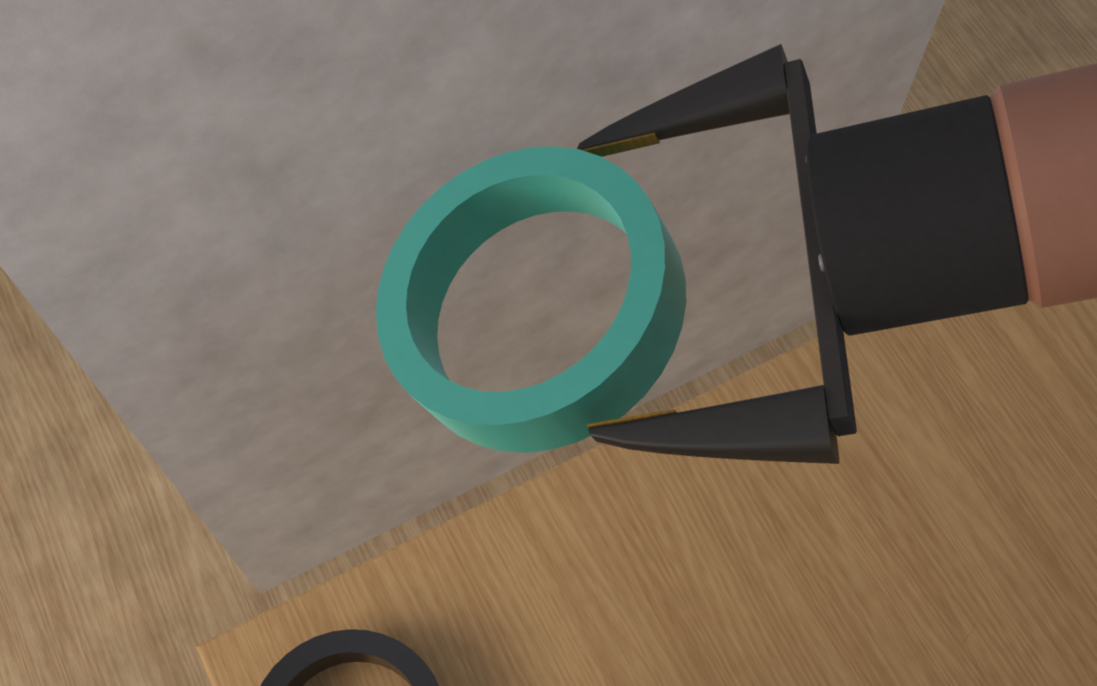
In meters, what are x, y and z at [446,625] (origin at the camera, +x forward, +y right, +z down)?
(0.723, -0.053, 0.148)

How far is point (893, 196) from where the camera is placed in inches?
14.85

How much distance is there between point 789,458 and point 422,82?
0.468 metres

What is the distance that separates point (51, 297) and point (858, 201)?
558 millimetres

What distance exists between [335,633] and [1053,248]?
1.458 ft

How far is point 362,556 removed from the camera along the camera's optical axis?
1.415 m

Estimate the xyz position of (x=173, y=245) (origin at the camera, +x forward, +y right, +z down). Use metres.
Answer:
(0.811, -0.221, -0.057)

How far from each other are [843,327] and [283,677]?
15.76 inches

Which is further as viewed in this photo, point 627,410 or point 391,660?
point 391,660

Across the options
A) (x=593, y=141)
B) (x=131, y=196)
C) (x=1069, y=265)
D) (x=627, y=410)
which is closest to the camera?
(x=1069, y=265)

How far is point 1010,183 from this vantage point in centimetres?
36.8

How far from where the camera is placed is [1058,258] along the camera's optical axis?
1.211 feet

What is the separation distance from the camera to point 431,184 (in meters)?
0.894

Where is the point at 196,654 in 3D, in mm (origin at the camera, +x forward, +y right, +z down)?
(1375, -351, 311)

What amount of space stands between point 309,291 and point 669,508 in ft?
1.046

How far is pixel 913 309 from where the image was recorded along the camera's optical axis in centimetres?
39.1

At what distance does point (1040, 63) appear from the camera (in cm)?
166.4

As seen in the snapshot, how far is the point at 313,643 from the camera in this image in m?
0.695

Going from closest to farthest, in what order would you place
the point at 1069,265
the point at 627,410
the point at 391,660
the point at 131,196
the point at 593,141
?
the point at 1069,265 < the point at 627,410 < the point at 593,141 < the point at 391,660 < the point at 131,196

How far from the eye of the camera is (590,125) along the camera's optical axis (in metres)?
0.929

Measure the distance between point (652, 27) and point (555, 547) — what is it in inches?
13.27

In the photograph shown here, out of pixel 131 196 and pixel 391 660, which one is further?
pixel 131 196
